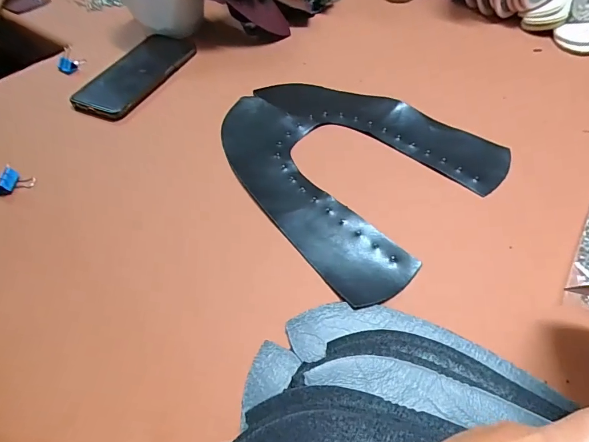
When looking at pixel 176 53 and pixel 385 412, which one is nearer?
pixel 385 412

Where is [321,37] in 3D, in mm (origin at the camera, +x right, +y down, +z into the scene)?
(38, -257, 535)

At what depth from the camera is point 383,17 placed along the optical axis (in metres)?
0.551

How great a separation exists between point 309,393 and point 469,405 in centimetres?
9.8

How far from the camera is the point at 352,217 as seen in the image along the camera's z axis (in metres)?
0.337

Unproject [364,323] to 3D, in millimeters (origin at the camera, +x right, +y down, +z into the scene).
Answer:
(51, 75, 279)

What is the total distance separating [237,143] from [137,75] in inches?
7.81

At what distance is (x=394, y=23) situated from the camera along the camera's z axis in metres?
0.539

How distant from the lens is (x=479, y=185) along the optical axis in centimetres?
35.8

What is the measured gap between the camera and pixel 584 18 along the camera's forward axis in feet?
1.600

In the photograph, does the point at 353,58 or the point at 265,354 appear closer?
the point at 265,354

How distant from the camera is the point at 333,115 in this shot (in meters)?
0.426

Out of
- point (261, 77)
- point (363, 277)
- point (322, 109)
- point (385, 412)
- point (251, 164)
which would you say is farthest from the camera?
point (261, 77)

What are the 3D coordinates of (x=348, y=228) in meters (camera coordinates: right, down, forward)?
(0.047, 0.007, 0.329)

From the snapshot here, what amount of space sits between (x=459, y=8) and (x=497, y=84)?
0.618ft

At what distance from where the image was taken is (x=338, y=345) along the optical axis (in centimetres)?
26.0

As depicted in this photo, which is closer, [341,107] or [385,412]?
[385,412]

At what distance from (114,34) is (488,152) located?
0.544 meters

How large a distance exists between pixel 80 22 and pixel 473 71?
656 millimetres

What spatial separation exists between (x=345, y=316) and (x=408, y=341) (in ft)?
0.154

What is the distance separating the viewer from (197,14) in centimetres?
55.0

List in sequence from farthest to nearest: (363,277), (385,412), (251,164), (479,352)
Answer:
(251,164)
(363,277)
(479,352)
(385,412)

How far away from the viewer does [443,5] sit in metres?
0.560
